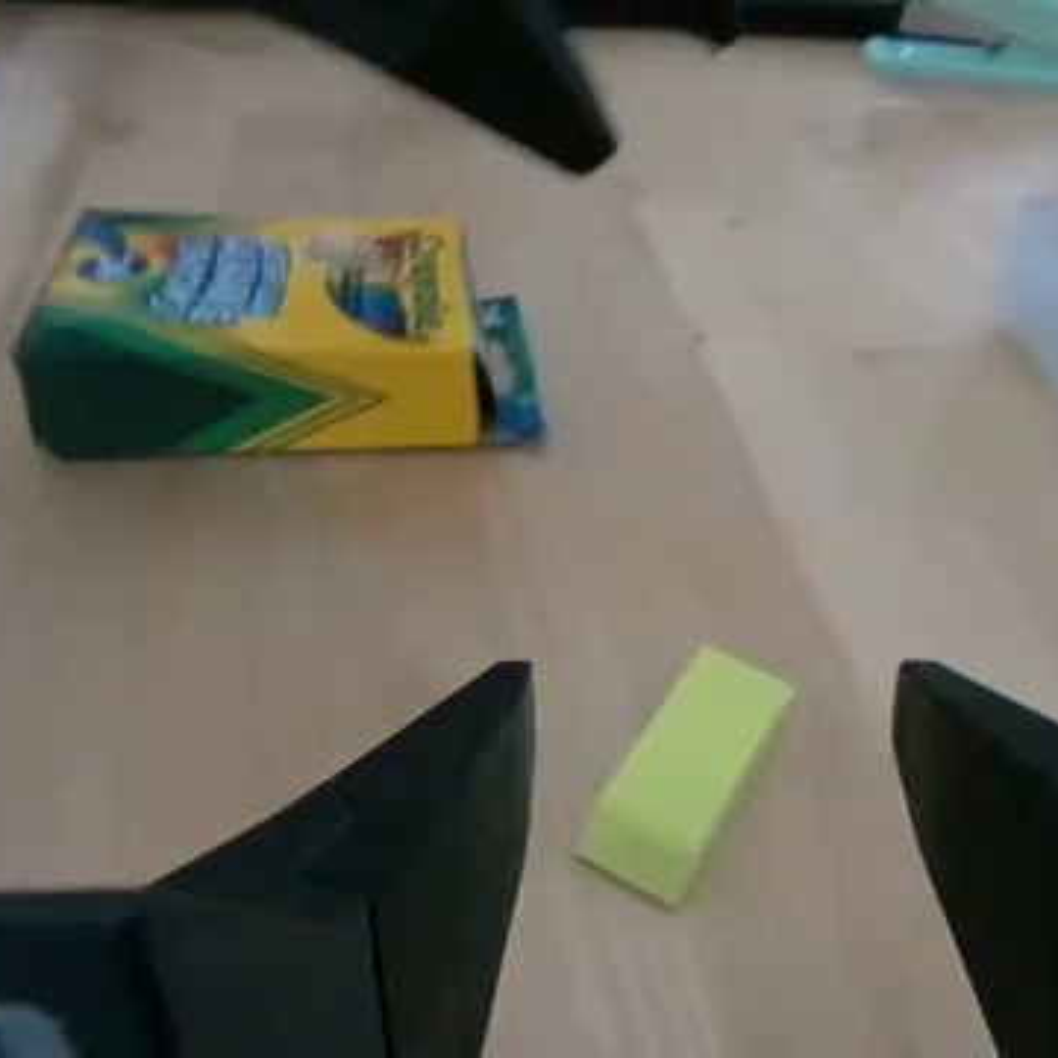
The distance between the lens and the green notepad is 16.1 cm.
To fit around the green notepad, the fingers should spread 2.0 cm.
